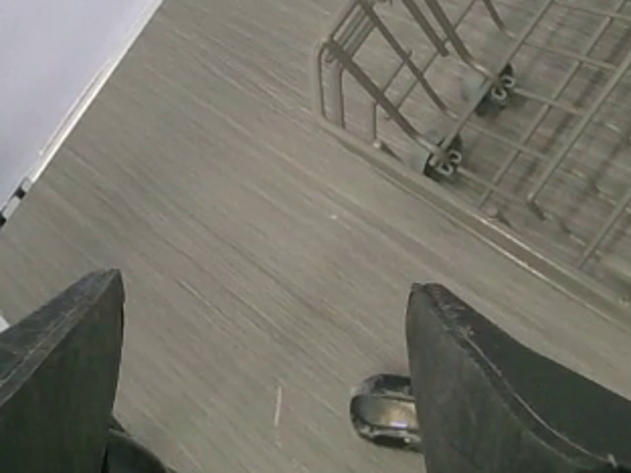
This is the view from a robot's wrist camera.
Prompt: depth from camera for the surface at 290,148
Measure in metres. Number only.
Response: 0.546

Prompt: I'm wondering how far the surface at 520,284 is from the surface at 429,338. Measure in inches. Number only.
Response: 13.0

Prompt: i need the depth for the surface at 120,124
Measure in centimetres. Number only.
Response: 63.1

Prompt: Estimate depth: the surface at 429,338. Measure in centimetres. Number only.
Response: 12.8

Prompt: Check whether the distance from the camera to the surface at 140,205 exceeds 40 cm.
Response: yes

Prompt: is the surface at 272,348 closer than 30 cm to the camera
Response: no

